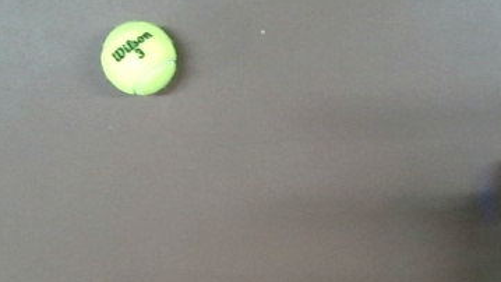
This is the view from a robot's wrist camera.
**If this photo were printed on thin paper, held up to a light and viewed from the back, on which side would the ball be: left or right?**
right

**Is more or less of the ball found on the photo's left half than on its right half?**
more

